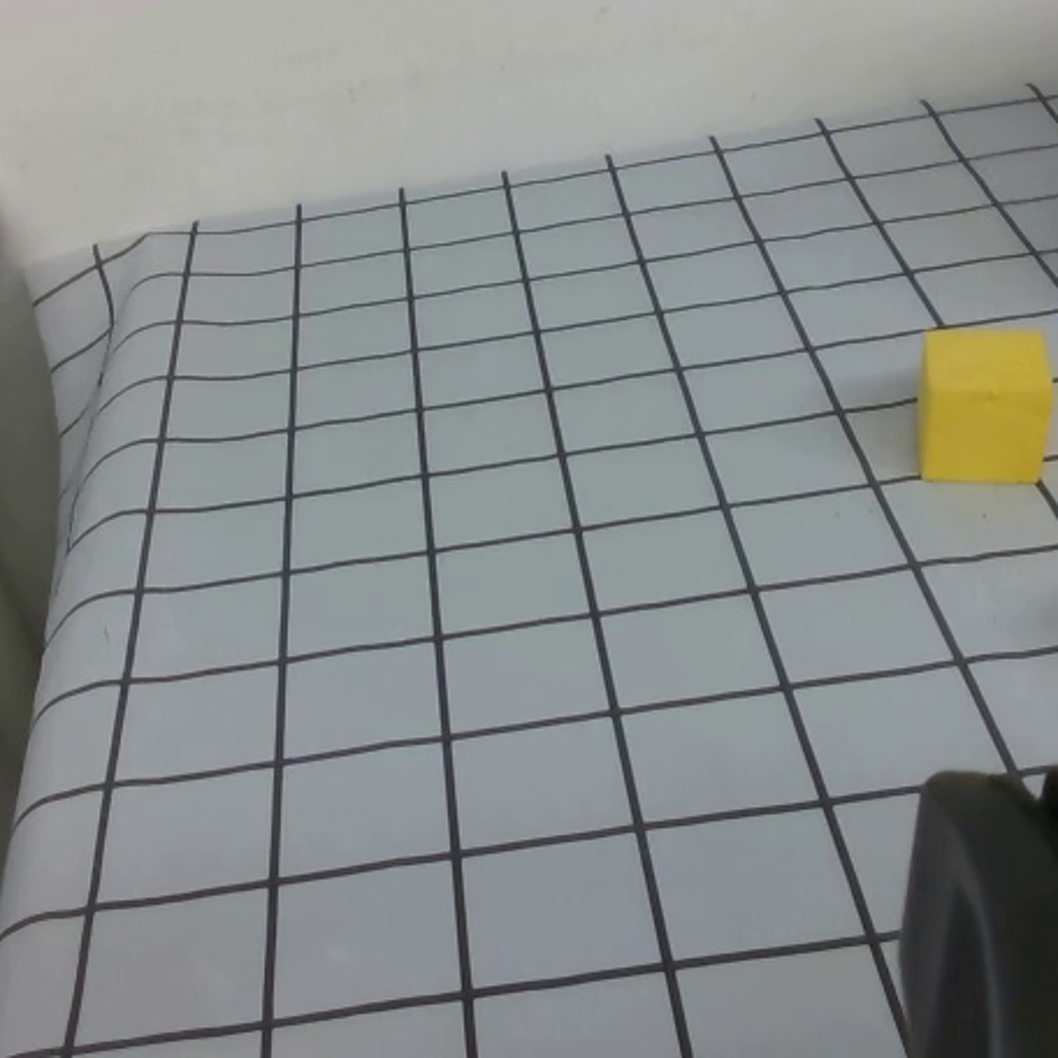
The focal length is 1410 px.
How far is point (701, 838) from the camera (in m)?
0.379
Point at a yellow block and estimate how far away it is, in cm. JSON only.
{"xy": [984, 379], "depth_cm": 45.5}
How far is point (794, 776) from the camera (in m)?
0.392
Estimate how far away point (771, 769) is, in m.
0.395
